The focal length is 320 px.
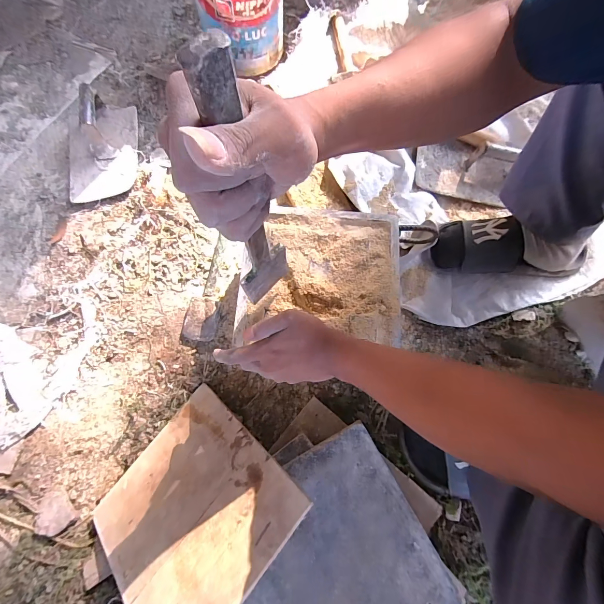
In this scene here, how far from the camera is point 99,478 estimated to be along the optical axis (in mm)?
498

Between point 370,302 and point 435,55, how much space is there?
277 mm

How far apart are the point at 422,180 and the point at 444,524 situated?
0.59 m

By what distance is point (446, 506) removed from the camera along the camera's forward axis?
47.0 cm

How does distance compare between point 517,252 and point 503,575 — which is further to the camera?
point 517,252

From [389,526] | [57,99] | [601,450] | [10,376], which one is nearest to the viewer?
[601,450]

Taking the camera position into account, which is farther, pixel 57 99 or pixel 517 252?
pixel 57 99

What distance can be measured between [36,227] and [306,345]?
23.60 inches

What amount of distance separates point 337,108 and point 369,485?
17.70 inches

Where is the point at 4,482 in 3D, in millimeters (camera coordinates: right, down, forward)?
(-455, 275, 487)

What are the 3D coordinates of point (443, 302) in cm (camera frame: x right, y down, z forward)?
(25.8, 0.1, 58.3)

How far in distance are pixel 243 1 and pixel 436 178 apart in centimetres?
48.4

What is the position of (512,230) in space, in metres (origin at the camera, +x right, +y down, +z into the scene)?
(0.348, -0.119, 0.528)

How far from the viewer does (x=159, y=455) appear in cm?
48.7

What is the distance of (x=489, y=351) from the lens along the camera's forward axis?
0.56 m

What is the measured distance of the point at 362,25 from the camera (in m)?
0.75

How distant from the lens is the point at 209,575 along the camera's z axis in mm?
380

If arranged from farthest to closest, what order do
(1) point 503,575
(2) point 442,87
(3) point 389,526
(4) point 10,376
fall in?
(4) point 10,376 > (3) point 389,526 > (2) point 442,87 > (1) point 503,575

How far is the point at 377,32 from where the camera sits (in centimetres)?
74.5

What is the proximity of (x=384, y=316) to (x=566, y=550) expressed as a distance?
0.29 meters

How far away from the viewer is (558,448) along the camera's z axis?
169mm

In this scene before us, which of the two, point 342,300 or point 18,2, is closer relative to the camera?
point 342,300

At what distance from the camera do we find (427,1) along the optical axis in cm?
79.8
